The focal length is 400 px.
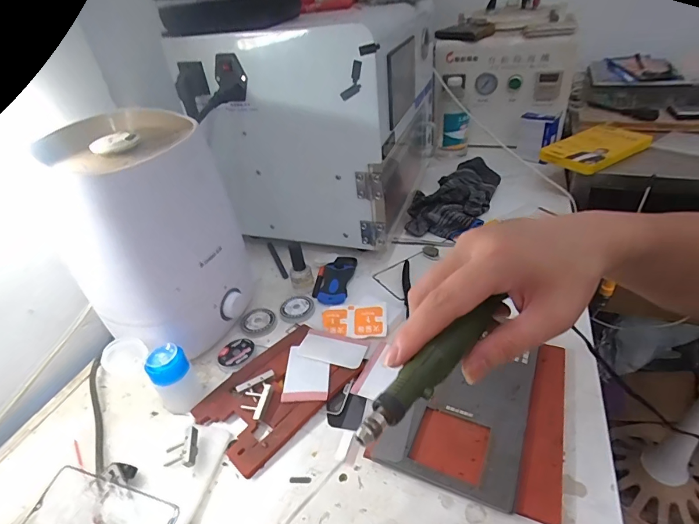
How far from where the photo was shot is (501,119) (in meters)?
0.951

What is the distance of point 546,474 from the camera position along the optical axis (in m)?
0.356

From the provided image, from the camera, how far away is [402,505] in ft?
1.151

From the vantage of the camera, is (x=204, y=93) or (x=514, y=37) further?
(x=514, y=37)

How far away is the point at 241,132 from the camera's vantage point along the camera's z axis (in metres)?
0.577

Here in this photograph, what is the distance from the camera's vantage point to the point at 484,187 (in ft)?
2.422

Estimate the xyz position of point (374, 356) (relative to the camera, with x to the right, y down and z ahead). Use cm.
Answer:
(2.9, 11.3, 47.8)

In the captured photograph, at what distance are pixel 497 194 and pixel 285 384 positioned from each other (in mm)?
532

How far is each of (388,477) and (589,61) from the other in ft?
3.174

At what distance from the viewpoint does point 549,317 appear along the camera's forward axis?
0.751 ft

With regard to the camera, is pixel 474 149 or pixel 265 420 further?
pixel 474 149

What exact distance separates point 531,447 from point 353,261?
13.84 inches

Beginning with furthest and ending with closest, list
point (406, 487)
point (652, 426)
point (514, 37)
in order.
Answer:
point (652, 426), point (514, 37), point (406, 487)

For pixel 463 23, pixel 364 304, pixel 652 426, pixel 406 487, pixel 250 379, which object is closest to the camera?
pixel 406 487

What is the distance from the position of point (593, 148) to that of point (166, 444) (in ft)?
2.590

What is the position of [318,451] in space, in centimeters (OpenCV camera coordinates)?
(-3.1, 18.6, 39.7)

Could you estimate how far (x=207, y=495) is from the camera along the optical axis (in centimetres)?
37.5

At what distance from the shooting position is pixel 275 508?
14.12 inches

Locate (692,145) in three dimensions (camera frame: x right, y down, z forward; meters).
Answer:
(0.617, -0.209, 0.725)

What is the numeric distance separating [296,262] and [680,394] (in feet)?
3.677

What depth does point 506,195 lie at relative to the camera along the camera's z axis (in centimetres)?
75.5

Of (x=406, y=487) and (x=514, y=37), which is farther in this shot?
(x=514, y=37)
